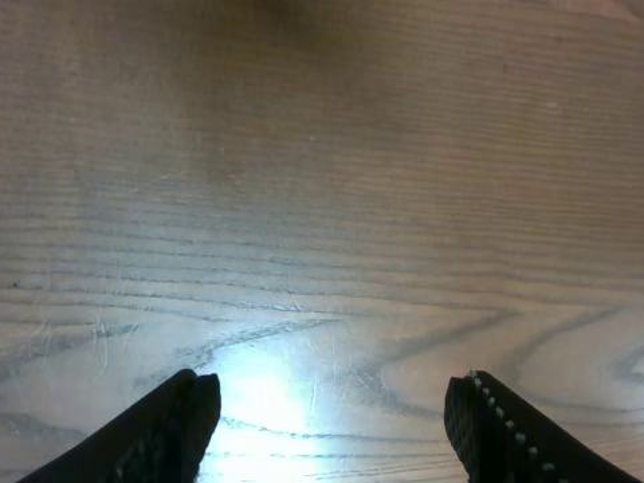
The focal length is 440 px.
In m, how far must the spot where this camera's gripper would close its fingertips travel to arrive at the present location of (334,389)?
0.168

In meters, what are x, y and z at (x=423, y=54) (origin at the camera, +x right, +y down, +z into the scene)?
(0.054, -0.099, 0.229)

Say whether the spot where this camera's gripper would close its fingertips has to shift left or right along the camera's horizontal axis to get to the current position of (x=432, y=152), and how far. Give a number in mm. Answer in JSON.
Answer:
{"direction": "right", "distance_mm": 60}

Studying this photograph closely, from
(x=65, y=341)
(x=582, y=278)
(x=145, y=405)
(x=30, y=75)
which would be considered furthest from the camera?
(x=582, y=278)

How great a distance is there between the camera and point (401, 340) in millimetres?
258

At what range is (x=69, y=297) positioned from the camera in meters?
0.214

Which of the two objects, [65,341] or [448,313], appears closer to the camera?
[65,341]

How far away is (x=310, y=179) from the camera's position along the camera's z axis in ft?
0.749

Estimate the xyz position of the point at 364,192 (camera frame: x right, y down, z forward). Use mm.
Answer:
(23, -26, 236)

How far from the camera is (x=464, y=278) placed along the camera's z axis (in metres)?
0.259

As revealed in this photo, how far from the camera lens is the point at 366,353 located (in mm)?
254

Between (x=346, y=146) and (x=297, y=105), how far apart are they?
1.30 inches

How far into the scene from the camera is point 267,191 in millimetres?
225

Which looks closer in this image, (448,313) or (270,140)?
(270,140)

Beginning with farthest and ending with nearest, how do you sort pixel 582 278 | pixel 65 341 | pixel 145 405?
pixel 582 278
pixel 65 341
pixel 145 405

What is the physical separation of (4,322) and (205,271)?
96mm

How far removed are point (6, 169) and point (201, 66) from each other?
0.326 feet

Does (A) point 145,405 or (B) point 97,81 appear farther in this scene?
(B) point 97,81

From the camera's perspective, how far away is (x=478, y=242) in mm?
257

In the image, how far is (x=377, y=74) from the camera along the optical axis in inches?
8.88

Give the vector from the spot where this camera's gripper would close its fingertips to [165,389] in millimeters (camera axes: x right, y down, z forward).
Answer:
(-31, -7, -14)

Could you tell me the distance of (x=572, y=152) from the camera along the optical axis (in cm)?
26.0

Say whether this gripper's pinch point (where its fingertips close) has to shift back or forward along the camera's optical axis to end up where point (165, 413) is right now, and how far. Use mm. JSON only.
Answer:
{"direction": "back", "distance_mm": 21}

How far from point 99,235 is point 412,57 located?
7.15 inches

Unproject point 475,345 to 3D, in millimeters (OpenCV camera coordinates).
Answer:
(96, 65, 270)

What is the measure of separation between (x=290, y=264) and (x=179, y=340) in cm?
7.0

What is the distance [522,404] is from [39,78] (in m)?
0.223
